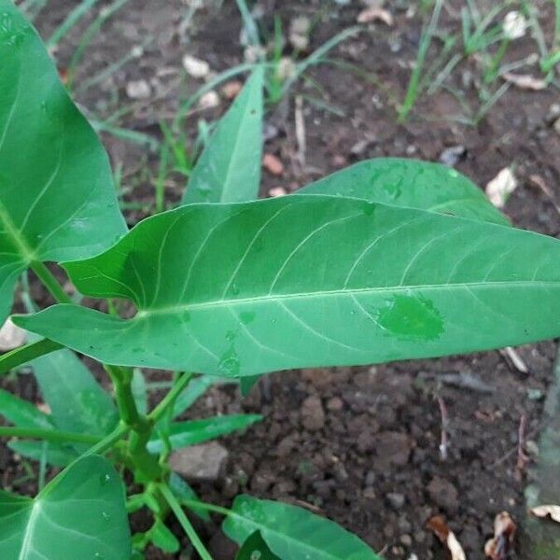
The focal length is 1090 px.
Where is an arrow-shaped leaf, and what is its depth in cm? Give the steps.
Position in the image: (293, 531)
Edges: (230, 514), (379, 557)
Size in pixels = √((379 - 230)² + (557 - 514)²) = 155 px
Real size ≈ 4.8 cm
Distance from the camera = focal length · real size / size in pixels = 1090 · 4.8 / 155 = 33.8 cm
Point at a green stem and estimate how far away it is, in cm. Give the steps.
Position in the image: (185, 522)
Edges: (161, 484), (207, 559)
Size in pixels = √((207 - 161)² + (559 - 484)²) = 88 px
Real size ≈ 2.7 cm
Distance from the camera = focal length · real size / size in pixels = 1090 · 2.7 / 88 = 33.4 cm
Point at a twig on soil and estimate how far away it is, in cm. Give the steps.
Position in the image: (300, 131)
Edges: (299, 95), (301, 169)
Size in pixels = √((301 - 299)² + (169 - 95)²) = 74 px
Real size ≈ 3.3 cm
Distance from the camera = focal length · real size / size in pixels = 1090 · 3.3 / 74 = 48.6 cm
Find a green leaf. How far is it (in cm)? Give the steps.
Position in the image: (410, 188)
Edges: (300, 189), (507, 219)
Size in pixels = √((507 - 300)² + (219 - 189)²) = 209 px
Real size ≈ 6.4 cm
Distance from the camera = focal length · real size / size in pixels = 1090 · 6.4 / 209 = 33.4 cm
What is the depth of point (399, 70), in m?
0.510
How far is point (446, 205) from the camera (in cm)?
33.4
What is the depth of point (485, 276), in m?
0.254
